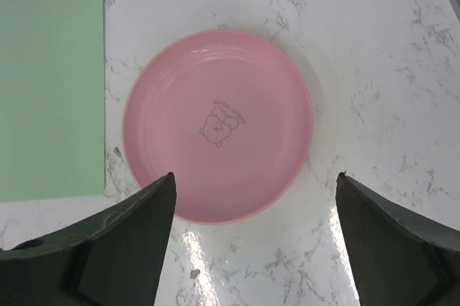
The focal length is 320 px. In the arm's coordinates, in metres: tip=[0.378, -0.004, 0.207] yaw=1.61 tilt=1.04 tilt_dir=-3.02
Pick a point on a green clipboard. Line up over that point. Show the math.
Green clipboard: at (51, 16)
Spot straight below the gripper: (280, 188)
Offset right in the image ≈ -0.287 m
Offset up in the image ≈ 0.217 m
Image right, in the arm's axes = (cos(yaw), sin(yaw)) = (cos(1.61), sin(1.61)) = (-0.039, 0.999)
Image up, in the arm's axes = (-sin(yaw), cos(yaw)) = (-0.999, -0.039)
Move = offset right × image right + offset up × image up = -0.287 × (-0.039, 0.999) + 0.217 × (-0.999, -0.039) = (-0.206, -0.295) m
New position = tip + move = (0.378, -0.004) + (-0.206, -0.295) = (0.172, -0.299) m
Length of the move = √((-0.206)² + (-0.295)²) = 0.360 m
Lined up before the move (within 0.02 m)? 0.360 ≥ 0.02, so no
